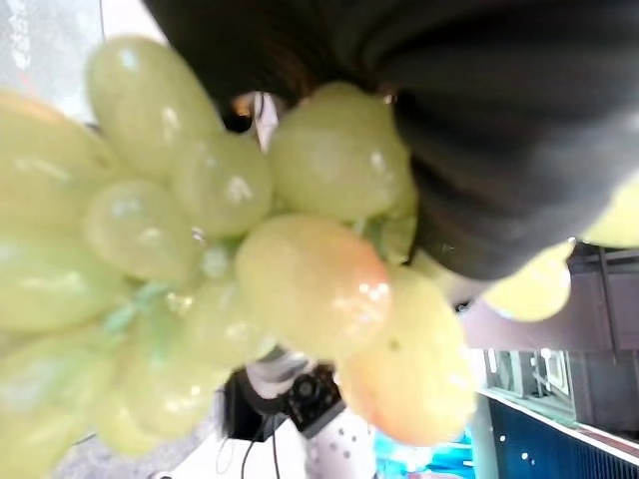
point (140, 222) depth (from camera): 70mm.
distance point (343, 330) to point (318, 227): 23mm.
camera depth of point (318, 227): 70mm.
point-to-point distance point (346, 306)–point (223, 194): 37mm.
